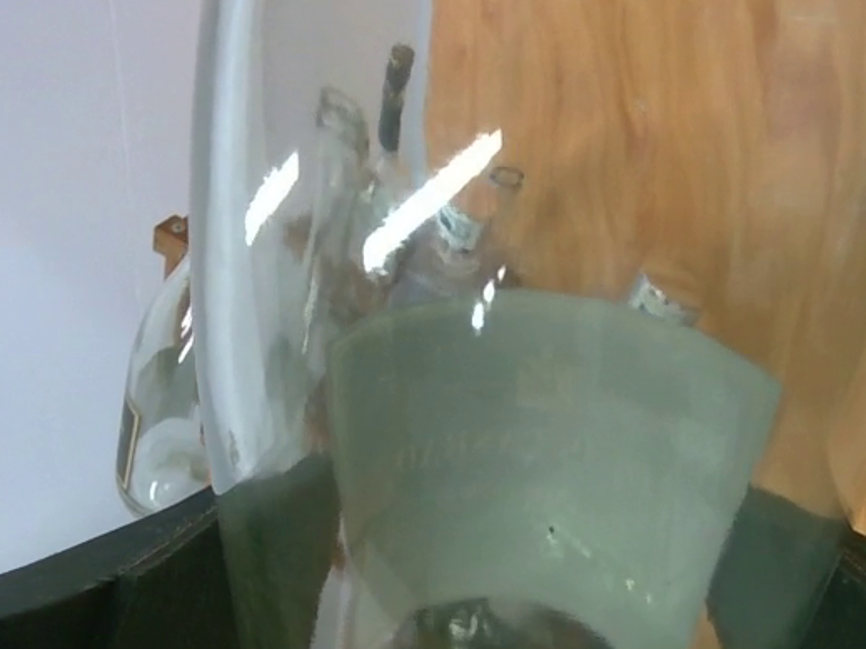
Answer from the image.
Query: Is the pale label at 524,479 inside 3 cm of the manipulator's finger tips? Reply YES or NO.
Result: NO
